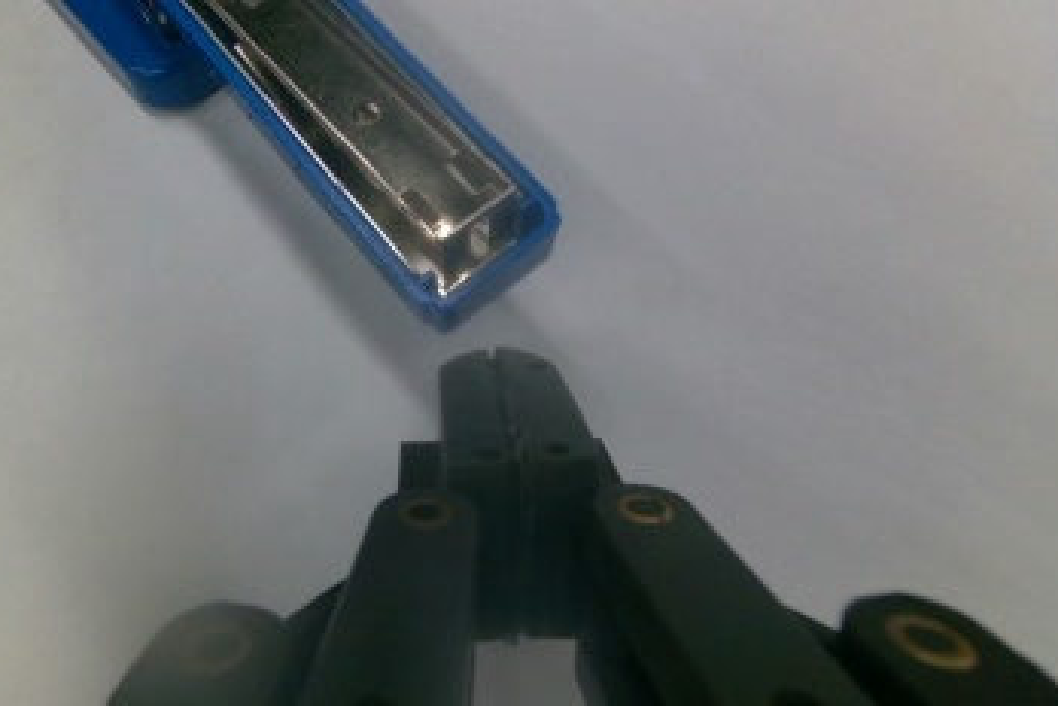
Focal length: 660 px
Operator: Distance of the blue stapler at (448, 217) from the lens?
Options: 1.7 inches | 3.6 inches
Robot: 3.6 inches
